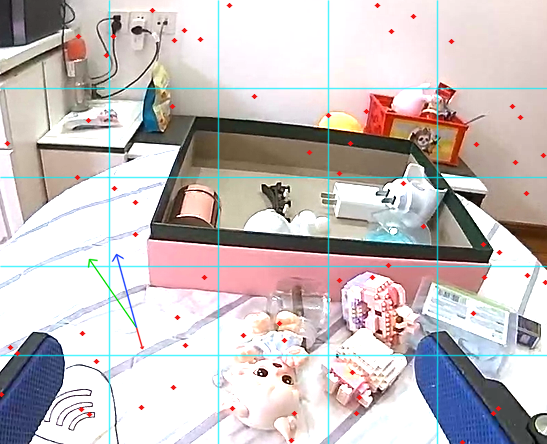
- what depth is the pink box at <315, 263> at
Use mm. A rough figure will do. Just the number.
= 319
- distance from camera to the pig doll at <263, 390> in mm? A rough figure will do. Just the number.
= 223
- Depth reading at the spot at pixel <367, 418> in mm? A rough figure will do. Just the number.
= 247
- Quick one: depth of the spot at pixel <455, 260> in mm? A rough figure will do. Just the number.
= 325
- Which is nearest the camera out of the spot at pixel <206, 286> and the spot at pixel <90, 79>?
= spot at pixel <206, 286>
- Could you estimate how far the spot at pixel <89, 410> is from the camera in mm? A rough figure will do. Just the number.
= 221
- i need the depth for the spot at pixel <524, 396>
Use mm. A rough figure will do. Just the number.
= 263
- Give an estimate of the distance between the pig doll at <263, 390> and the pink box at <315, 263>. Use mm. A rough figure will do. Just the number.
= 120
